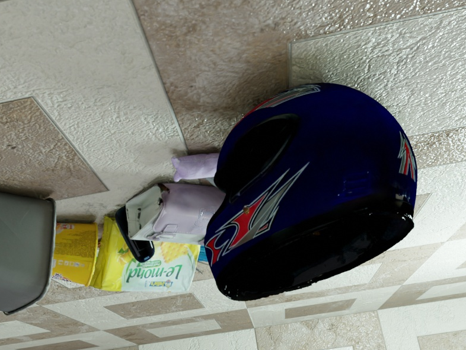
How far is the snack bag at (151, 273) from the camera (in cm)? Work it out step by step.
Endpoints: (98, 251), (195, 272)
Physical size ≈ 21.7 cm
Size in the image = √((195 - 98)² + (272 - 251)²) = 99 px
Focal length ≈ 540 px
Distance from the camera = focal length × physical size / size in the image = 540 × 21.7 / 99 = 118.4 cm
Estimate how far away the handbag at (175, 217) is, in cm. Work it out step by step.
Endpoints: (124, 204), (216, 210)
Physical size ≈ 18.0 cm
Size in the image = √((216 - 124)² + (210 - 204)²) = 92 px
Distance from the camera = focal length × physical size / size in the image = 540 × 18.0 / 92 = 105.7 cm
